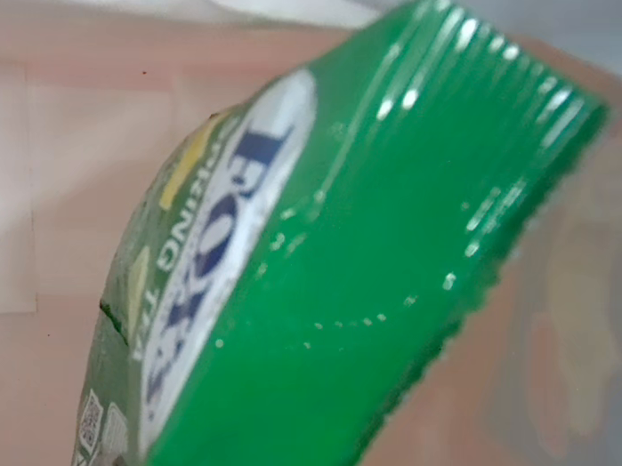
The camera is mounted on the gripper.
I need to know: is the spot at pixel 491,186 over 4 cm from the camera? (yes/no)
yes
How far is the spot at pixel 288,153 from me, looking through this camera? A rough figure will do.
8 cm
Give me the range from the camera to the spot at pixel 313,202. A rough figure will do.
7 cm
